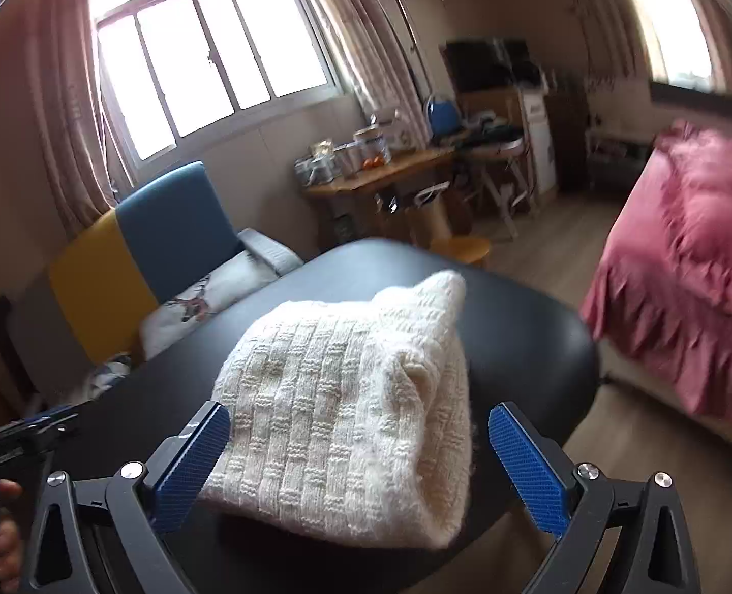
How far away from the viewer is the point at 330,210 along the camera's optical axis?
59.07 inches

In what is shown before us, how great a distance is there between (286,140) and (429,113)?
2.611 ft

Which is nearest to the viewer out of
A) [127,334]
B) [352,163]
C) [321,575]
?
[321,575]

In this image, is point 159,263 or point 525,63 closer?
point 159,263

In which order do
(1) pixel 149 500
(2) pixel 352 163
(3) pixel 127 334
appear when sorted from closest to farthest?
(1) pixel 149 500
(3) pixel 127 334
(2) pixel 352 163

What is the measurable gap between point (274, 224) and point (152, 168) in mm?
657

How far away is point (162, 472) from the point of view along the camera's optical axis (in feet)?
0.201

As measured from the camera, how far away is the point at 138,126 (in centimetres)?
101.4

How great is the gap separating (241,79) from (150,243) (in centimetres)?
93.8

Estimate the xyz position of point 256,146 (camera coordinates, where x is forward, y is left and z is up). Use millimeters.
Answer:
(1293, 499, 705)

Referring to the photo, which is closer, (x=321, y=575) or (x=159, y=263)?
(x=321, y=575)

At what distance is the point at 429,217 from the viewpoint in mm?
1246

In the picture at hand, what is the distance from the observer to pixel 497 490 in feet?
0.699

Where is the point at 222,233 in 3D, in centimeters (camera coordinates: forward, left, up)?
(105.5, 51.9, 23.5)

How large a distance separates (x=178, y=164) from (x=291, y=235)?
653mm

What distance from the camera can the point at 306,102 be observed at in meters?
1.363

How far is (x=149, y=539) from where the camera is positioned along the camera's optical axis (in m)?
0.037

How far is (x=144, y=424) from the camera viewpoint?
15.74 inches

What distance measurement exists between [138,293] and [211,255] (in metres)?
0.315

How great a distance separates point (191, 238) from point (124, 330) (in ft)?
1.411

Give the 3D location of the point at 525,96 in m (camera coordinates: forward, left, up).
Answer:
(1.472, -0.989, 1.237)

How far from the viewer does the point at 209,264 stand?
1.037 meters

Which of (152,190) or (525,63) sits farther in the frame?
(525,63)
